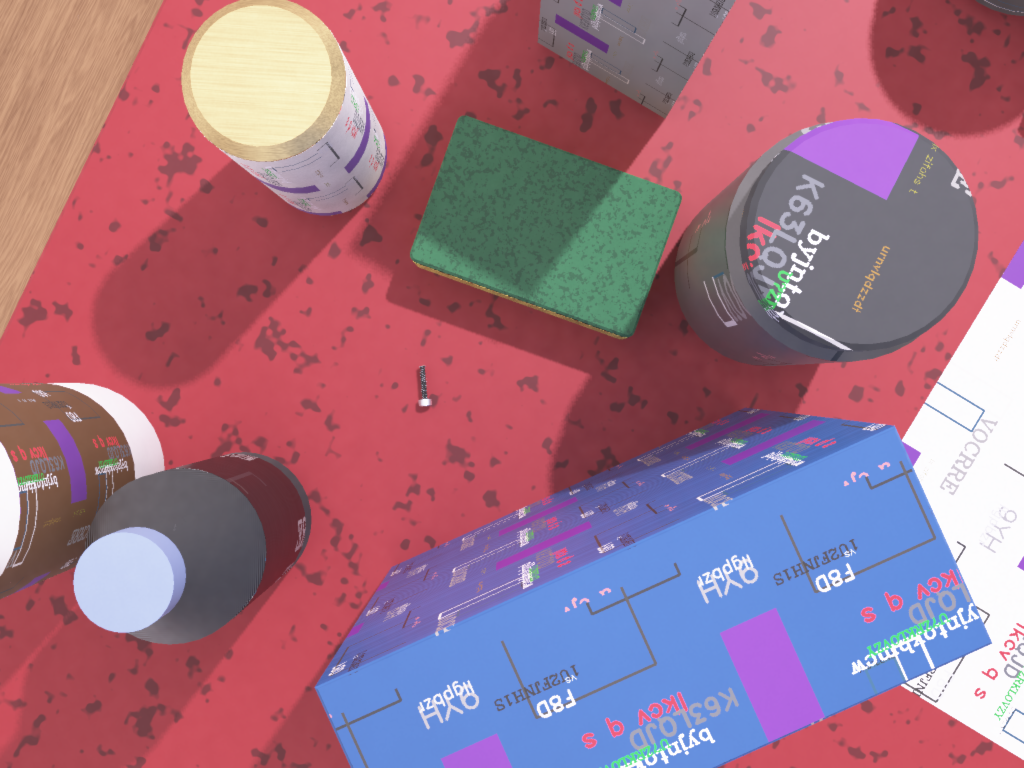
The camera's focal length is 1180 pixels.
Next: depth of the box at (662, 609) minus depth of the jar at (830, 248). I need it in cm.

My estimate is -5.3 centimeters.

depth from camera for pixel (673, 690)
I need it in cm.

It's about 31.0 centimeters away.

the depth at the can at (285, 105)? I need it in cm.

Somewhere near 37.6 centimeters.

